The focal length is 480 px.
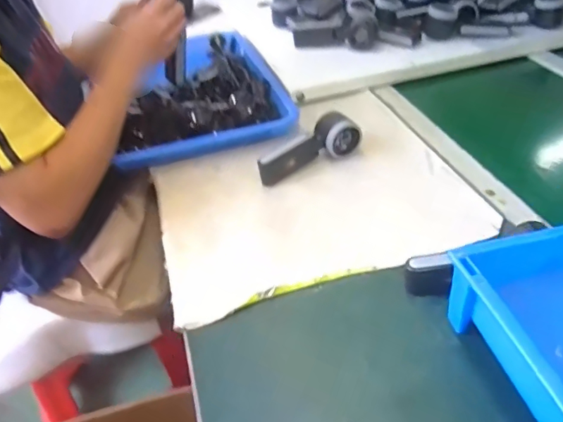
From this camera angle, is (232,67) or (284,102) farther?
(232,67)

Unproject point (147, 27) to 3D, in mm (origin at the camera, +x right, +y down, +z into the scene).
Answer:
(-186, -257, 688)

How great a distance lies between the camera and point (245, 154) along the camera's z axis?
73.2cm

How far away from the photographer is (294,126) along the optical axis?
78.6cm

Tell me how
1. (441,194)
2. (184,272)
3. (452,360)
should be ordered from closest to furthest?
(452,360)
(184,272)
(441,194)

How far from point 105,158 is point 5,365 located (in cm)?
42.8

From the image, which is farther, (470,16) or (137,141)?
(470,16)

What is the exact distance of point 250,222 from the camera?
659 millimetres

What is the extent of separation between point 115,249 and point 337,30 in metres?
0.59

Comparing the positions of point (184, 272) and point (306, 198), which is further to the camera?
point (306, 198)

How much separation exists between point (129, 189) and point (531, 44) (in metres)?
0.81

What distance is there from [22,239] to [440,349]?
0.63 metres

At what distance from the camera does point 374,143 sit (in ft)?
2.39

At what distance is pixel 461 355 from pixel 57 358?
71.6cm

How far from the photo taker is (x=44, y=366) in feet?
2.82

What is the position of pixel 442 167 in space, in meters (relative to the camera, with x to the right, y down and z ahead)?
(0.230, -0.062, 0.677)

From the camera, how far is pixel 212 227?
0.65 metres

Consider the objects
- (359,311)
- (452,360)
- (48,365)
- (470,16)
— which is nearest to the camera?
(452,360)

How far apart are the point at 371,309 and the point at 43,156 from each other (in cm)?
43.3

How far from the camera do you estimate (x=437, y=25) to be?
94.8 centimetres

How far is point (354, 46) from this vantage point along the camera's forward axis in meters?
0.95

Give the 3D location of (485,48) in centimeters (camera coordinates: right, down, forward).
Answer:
(39.0, -30.9, 90.7)

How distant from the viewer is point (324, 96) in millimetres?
852
